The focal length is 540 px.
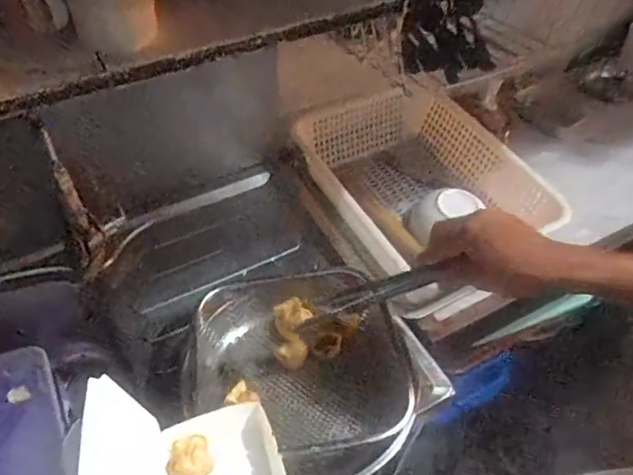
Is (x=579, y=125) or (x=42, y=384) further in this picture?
(x=579, y=125)

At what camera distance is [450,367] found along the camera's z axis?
1216 mm

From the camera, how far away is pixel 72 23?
1.462 feet

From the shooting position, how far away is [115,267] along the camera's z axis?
2.734 feet

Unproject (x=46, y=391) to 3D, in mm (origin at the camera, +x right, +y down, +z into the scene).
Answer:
(-407, 232, 822)

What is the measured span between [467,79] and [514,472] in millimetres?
1152

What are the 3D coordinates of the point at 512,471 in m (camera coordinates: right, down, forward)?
(0.516, 0.616, 1.432)

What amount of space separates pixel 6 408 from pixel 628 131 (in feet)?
4.089

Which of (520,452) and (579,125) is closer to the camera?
(579,125)

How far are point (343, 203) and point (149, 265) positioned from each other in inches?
12.42

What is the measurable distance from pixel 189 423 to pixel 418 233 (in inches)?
19.03

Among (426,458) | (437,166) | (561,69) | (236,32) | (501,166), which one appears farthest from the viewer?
(426,458)

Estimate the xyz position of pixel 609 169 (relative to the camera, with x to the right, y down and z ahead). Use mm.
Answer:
(566, -131, 1054)

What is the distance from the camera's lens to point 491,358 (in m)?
1.213

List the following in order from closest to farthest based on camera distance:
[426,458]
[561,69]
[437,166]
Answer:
1. [437,166]
2. [561,69]
3. [426,458]

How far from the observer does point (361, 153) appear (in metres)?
1.018

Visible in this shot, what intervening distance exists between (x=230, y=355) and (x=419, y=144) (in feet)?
1.777

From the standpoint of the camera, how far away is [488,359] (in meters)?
1.214

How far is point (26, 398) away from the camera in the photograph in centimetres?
80.8

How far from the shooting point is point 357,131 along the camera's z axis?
99.7cm

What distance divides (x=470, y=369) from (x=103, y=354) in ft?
2.551

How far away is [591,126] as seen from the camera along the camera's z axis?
1089 millimetres

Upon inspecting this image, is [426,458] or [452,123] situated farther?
[426,458]
